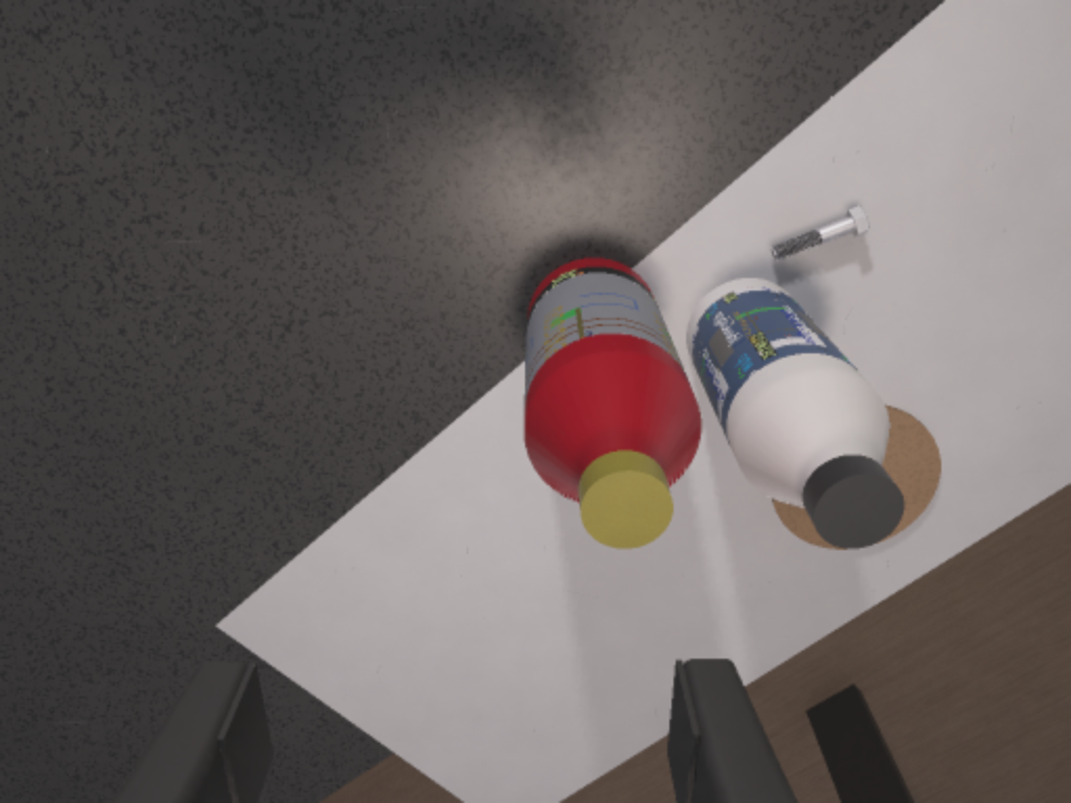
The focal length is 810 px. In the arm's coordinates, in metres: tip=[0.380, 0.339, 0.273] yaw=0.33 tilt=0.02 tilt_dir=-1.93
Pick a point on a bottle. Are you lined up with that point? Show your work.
Bottle: pixel (607, 400)
Going straight down, the gripper lands at: (513, 242)
Error right in the image ~ 0.037 m
Error up in the image ~ -0.019 m
Image right, in the arm's axes = (cos(yaw), sin(yaw)) = (cos(0.33), sin(0.33)) = (0.946, 0.324)
Image up, in the arm's axes = (-sin(yaw), cos(yaw)) = (-0.324, 0.946)
Move = error right * image right + error up * image up = 0.037 * (0.946, 0.324) + (-0.019) * (-0.324, 0.946) = (0.041, -0.006) m
Target = tip + move = (0.380, 0.339) + (0.041, -0.006) = (0.421, 0.333) m
Distance to move = sqrt(0.041**2 + (-0.006)**2) = 0.041 m
Lined up (within 0.02 m)? 0.041 >= 0.02, so no
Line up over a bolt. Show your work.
Bolt: pixel (825, 235)
Going straight down, the gripper lands at: (513, 242)
Error right in the image ~ 0.151 m
Error up in the image ~ 0.008 m
Image right, in the arm's axes = (cos(yaw), sin(yaw)) = (cos(0.33), sin(0.33)) = (0.946, 0.324)
Image up, in the arm's axes = (-sin(yaw), cos(yaw)) = (-0.324, 0.946)
Move = error right * image right + error up * image up = 0.151 * (0.946, 0.324) + 0.008 * (-0.324, 0.946) = (0.140, 0.056) m
Target = tip + move = (0.380, 0.339) + (0.140, 0.056) = (0.520, 0.395) m
Distance to move = sqrt(0.140**2 + 0.056**2) = 0.151 m
Already lined up (within 0.02 m)? 0.151 >= 0.02, so no
